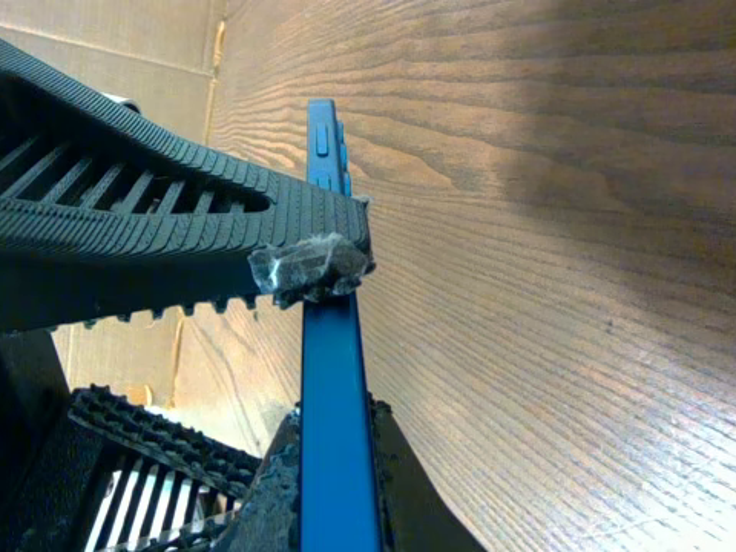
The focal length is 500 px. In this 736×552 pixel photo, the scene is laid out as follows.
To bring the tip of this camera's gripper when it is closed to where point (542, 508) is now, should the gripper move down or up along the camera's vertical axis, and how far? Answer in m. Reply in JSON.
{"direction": "down", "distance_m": 0.046}

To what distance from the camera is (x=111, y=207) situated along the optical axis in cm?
6.5

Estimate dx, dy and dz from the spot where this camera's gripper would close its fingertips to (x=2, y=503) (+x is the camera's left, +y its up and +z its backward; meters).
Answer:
(0.076, -0.019, -0.013)

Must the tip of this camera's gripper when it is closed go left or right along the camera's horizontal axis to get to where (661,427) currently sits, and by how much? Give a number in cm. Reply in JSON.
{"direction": "right", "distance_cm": 9.1}

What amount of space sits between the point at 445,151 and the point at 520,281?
8.1cm

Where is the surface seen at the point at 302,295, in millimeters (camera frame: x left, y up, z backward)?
(8, -2, -62)

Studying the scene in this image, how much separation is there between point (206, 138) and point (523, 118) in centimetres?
71.3

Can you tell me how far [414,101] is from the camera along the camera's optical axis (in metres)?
0.270

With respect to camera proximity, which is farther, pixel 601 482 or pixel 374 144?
pixel 374 144

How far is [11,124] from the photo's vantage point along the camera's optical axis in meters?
0.071

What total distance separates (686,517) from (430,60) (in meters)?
0.221

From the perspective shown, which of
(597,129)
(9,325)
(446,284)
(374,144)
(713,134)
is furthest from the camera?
(374,144)

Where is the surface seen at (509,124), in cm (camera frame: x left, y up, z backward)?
(-5.7, 6.1, -20.8)

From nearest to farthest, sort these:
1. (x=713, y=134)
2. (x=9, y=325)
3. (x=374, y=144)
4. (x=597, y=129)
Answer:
(x=9, y=325) < (x=713, y=134) < (x=597, y=129) < (x=374, y=144)

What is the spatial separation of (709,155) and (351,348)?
0.120m

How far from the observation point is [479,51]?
22.8cm

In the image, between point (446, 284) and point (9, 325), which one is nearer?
point (9, 325)

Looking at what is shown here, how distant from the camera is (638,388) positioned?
152 millimetres

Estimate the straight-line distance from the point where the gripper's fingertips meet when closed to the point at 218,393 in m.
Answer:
0.538

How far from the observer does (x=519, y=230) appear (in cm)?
19.9

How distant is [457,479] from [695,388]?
4.18 inches

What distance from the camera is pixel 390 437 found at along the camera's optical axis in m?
0.085

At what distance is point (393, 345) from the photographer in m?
0.268

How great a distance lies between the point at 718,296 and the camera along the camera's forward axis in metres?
0.136

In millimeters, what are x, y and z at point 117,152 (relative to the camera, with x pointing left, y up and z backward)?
(38, 19, -71)

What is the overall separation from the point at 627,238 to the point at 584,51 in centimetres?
6.9

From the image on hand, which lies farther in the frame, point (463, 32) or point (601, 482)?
point (463, 32)
